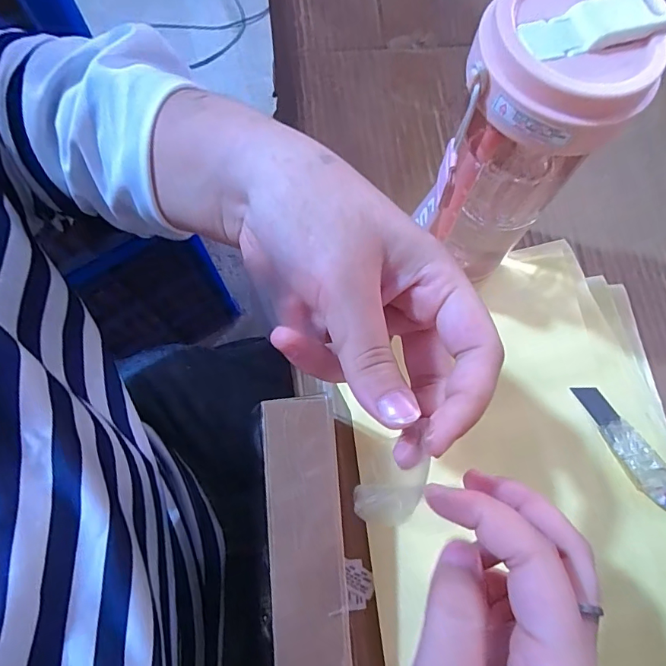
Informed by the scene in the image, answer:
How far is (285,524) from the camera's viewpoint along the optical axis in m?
0.233

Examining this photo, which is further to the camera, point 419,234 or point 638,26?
point 638,26

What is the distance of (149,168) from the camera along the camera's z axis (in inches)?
8.45

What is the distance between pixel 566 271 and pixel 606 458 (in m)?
0.149

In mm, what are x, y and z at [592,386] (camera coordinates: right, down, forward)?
(194, 41, 312)

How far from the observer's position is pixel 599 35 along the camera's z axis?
0.194 metres

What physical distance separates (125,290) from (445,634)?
0.800 meters

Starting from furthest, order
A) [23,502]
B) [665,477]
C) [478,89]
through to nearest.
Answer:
[665,477], [478,89], [23,502]

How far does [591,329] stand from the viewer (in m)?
0.329

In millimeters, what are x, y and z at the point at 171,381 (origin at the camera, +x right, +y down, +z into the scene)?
(-152, 48, 420)

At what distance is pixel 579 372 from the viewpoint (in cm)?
31.5

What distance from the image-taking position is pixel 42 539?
0.607ft

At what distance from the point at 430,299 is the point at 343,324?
3.8 cm

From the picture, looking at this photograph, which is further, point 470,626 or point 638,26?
point 638,26

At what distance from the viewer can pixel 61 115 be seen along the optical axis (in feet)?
0.755

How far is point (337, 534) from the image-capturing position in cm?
23.3

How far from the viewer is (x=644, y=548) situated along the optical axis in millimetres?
269

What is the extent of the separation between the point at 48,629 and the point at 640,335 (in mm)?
410

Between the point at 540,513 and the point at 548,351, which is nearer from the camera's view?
the point at 540,513

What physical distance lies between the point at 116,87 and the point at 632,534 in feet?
1.291

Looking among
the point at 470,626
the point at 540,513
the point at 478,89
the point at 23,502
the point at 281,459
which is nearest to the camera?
the point at 470,626

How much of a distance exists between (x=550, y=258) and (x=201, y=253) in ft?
2.394

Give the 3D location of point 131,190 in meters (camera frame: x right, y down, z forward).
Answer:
(-0.097, -0.068, 0.223)
